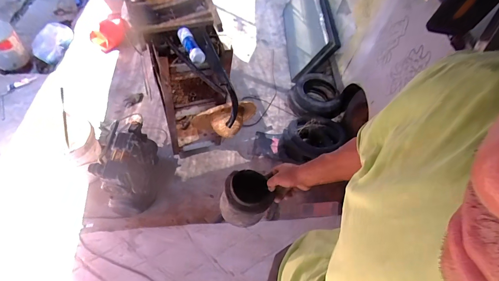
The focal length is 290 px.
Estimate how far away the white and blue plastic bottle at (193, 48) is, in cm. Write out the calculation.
Opposite edges: (179, 28), (201, 64)
Real size ≈ 18.7 cm
Apparent size = √((201 - 179)² + (64 - 28)²) = 42 px
Distance from the camera = focal length × real size / apparent size = 290 × 18.7 / 42 = 129.1 cm
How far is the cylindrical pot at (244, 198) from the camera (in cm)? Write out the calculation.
Opposite edges: (247, 169), (247, 227)
Real size ≈ 16.3 cm
Apparent size = 227 - 169 = 58 px
Distance from the camera = focal length × real size / apparent size = 290 × 16.3 / 58 = 81.5 cm
